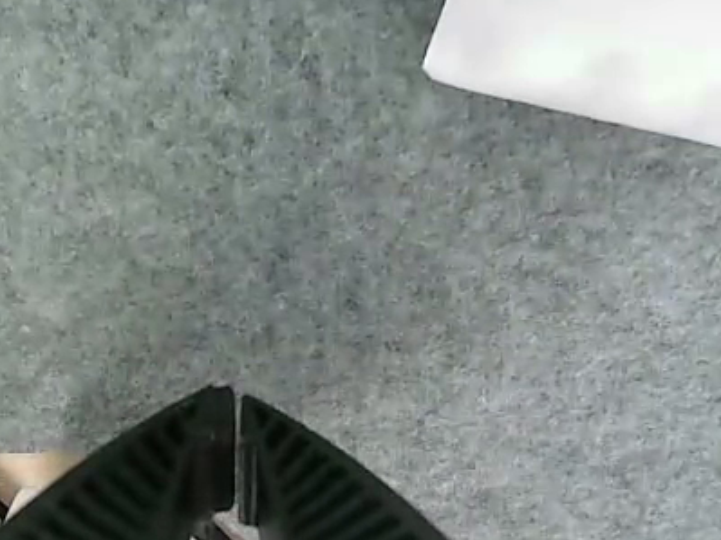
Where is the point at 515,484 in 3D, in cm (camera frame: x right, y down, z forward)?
(4.6, 6.4, 24.7)

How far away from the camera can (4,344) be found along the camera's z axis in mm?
219

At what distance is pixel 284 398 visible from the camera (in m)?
0.23

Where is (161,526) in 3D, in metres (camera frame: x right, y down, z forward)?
(-0.025, 0.032, 0.099)

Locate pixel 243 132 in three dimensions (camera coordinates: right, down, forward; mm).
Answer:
(-28, -33, 196)

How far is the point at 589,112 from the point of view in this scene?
183 millimetres

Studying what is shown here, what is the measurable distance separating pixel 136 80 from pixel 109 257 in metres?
0.05

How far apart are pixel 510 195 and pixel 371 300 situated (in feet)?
0.15

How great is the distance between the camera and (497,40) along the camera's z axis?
170 mm

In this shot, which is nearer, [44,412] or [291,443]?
[291,443]

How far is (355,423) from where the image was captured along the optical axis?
235 mm

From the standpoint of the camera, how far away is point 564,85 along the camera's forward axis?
176 mm

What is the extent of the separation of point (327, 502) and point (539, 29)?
0.358 feet

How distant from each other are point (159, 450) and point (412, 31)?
115mm

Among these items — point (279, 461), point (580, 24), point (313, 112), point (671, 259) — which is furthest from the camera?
point (671, 259)

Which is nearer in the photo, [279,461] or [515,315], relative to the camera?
[279,461]

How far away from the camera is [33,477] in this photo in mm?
244

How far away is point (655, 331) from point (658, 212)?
0.04 meters

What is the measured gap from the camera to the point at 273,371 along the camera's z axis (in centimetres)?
22.6

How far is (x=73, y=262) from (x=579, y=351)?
138 millimetres

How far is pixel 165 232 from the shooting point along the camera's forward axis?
206mm

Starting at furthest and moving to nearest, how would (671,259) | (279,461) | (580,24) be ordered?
(671,259), (580,24), (279,461)
